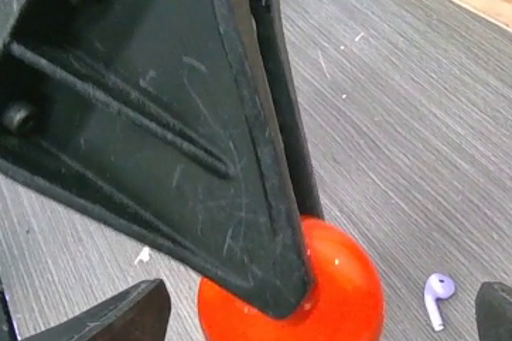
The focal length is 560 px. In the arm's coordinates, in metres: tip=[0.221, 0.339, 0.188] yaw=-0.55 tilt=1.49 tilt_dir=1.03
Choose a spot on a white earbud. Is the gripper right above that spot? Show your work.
White earbud: pixel (440, 285)
Going straight down, the gripper lands at: (319, 293)
Gap right in the picture ~ 0.039 m
Gap up in the picture ~ 0.085 m
Picture right, in the arm's axes = (cos(yaw), sin(yaw)) = (cos(-0.55), sin(-0.55)) = (0.853, -0.523)
Picture up, in the arm's axes = (-sin(yaw), cos(yaw)) = (0.523, 0.853)
Move = gap right * picture right + gap up * picture up = 0.039 * (0.853, -0.523) + 0.085 * (0.523, 0.853) = (0.078, 0.052) m
New position = tip + move = (0.221, 0.339) + (0.078, 0.052) = (0.299, 0.391) m
Distance to move = sqrt(0.078**2 + 0.052**2) = 0.094 m
Lined up (within 0.02 m)? 0.094 >= 0.02, so no
